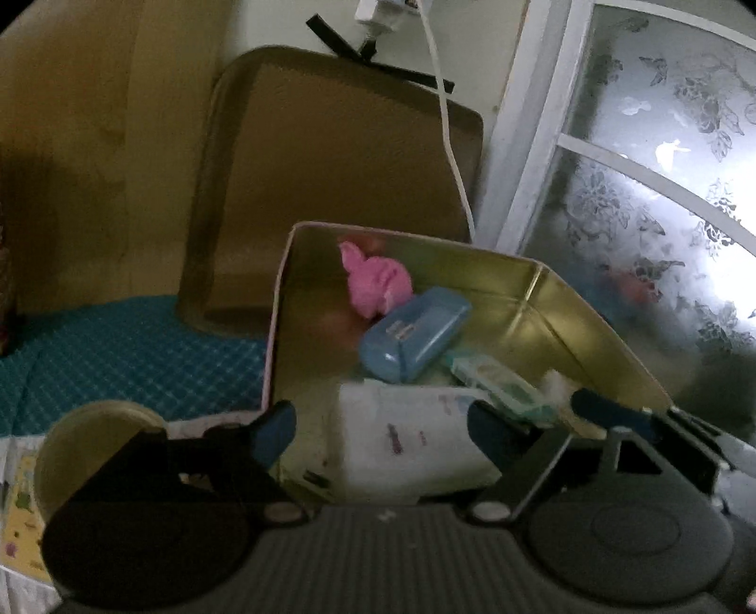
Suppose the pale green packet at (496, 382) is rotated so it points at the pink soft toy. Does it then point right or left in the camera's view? left
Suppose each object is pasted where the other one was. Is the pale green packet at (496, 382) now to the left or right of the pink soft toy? left
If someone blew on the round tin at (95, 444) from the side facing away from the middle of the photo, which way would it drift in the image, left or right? right
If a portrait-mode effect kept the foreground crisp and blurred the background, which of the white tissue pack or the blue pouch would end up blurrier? the blue pouch
